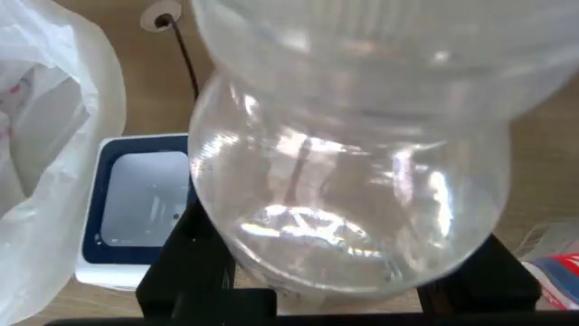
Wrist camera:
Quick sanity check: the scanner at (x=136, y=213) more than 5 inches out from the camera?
yes
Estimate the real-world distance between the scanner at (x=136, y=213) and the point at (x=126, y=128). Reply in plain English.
Estimated: 6.2 inches.
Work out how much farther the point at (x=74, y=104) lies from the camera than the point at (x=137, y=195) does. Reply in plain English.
The point at (x=74, y=104) sits 5.4 inches further back.
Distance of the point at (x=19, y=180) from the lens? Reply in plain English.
The camera is 11.9 inches from the point at (x=19, y=180).
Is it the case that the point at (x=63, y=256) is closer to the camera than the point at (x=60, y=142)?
yes
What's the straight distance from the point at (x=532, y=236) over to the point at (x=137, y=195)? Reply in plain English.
About 11.7 inches.
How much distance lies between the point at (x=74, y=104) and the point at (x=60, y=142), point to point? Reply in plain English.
The distance is about 2.0 inches.
